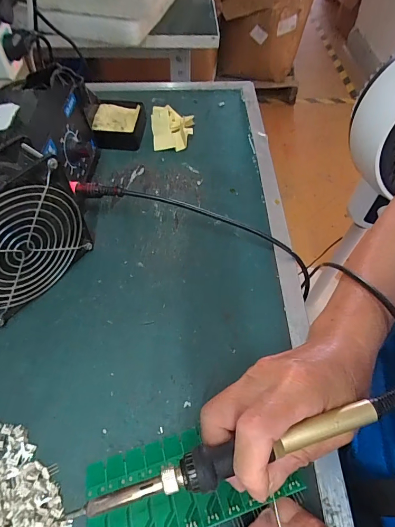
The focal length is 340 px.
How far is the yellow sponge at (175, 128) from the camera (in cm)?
45.0
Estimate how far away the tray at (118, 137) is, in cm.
44.6
